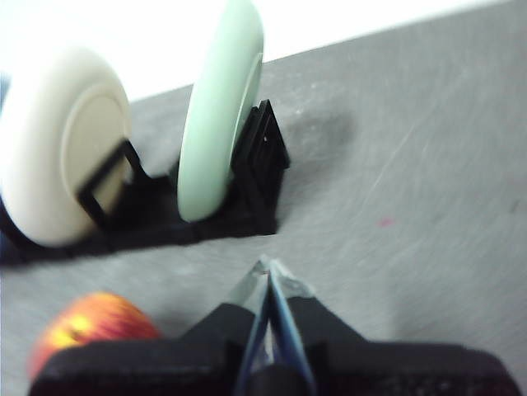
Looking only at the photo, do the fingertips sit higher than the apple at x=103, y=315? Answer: Yes.
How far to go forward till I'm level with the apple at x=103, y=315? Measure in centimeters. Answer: 6.8 centimeters.
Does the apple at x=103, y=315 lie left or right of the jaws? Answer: Left.
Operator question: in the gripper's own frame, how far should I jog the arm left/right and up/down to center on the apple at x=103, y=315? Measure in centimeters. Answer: Left: 10.0 centimeters, then down: 7.5 centimeters.
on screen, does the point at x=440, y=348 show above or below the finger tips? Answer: Below.
